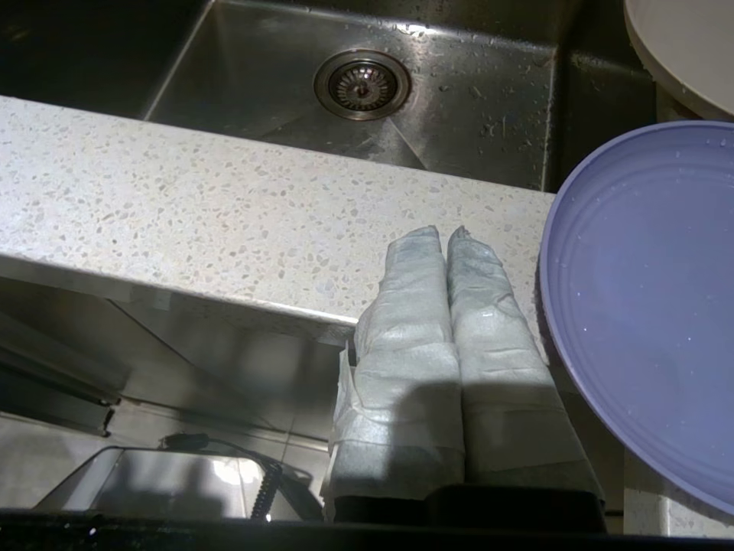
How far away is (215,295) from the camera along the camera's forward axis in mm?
246

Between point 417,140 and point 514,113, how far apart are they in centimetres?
12.2

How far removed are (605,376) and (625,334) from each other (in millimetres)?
26

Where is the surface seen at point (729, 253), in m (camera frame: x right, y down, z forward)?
(0.184, -0.011, 0.239)

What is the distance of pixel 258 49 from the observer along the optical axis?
25.10 inches

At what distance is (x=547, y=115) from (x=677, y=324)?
41.0 centimetres

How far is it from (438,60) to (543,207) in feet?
1.397

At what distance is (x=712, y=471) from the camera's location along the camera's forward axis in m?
0.189

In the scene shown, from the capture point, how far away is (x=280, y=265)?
251 mm

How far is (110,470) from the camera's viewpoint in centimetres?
76.6

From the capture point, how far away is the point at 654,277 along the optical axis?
23.5cm

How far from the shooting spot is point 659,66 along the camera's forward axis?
27.4 cm

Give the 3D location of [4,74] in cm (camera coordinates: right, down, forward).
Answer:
(-29.9, -16.6, 42.1)

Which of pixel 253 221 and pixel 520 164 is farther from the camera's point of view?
pixel 520 164

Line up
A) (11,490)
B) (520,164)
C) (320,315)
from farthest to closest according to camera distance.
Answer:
(11,490), (520,164), (320,315)

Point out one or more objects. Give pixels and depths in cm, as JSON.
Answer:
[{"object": "lavender plate", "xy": [712, 322], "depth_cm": 22.6}]

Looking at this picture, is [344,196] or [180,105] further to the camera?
[180,105]

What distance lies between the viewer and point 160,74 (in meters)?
0.610
